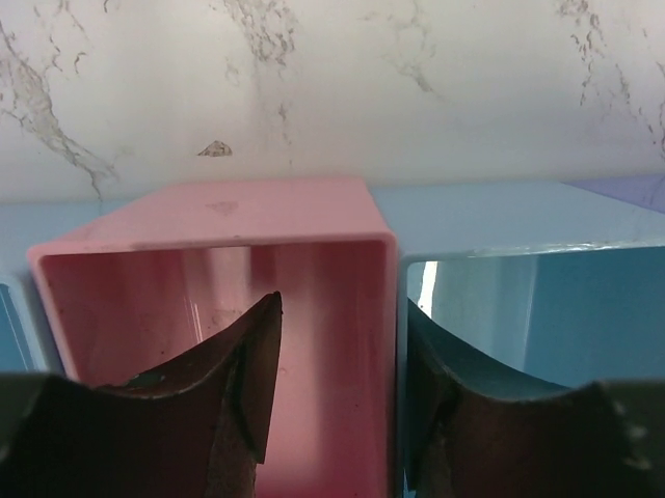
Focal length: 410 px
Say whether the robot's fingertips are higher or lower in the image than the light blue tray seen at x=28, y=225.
lower

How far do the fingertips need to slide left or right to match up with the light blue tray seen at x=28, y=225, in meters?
0.091 m to the left

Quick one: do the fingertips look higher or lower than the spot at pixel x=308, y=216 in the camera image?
lower

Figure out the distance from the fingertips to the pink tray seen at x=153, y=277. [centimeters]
6.1 cm

